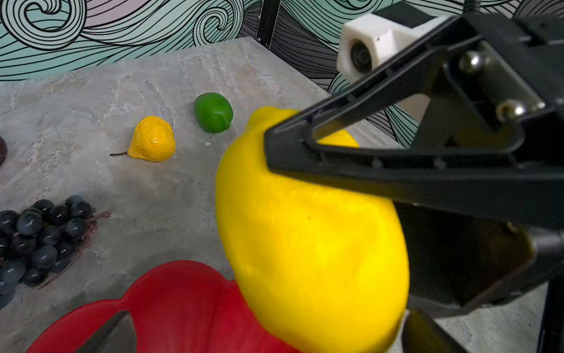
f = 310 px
[request] Tell me the distance between the point at 477,276 and the point at 303,156.
A. 0.024 m B. 0.036 m C. 0.082 m D. 0.055 m
[reply] C
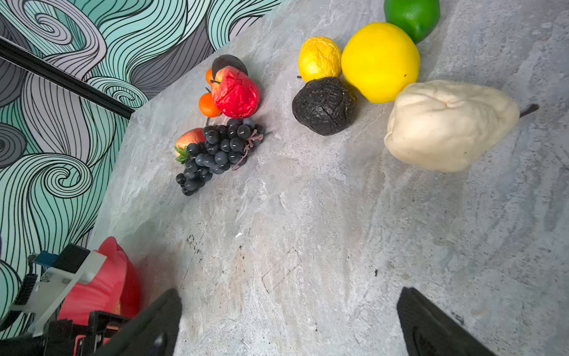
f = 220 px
[request] Tell me the distance between the point at 211,277 and the point at 507,68.
A. 0.384 m B. 0.259 m
[reply] A
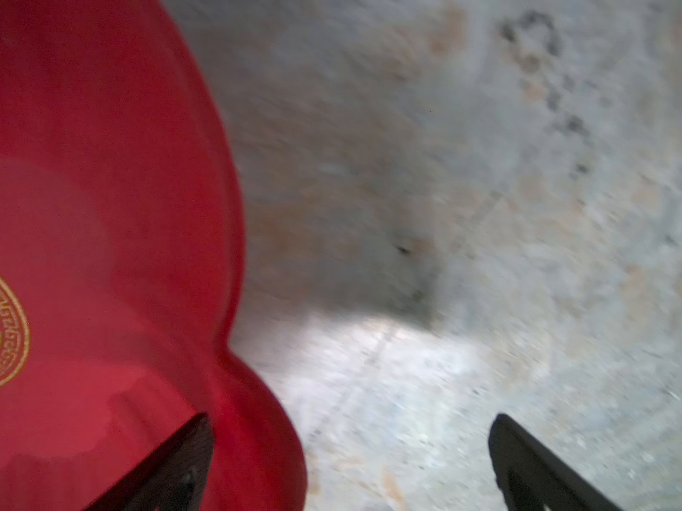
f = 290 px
[request] Tell me the distance between the point at 388,102 and the point at 561,260.
A. 0.090 m B. 0.131 m C. 0.191 m D. 0.278 m
[reply] A
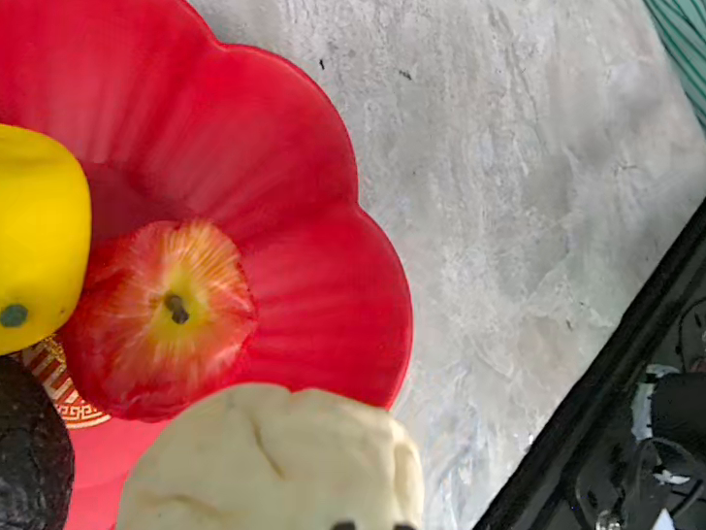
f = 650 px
[request] Tell me the distance between the point at 219,473 and the point at 391,503.
A. 0.017 m B. 0.032 m
[reply] B
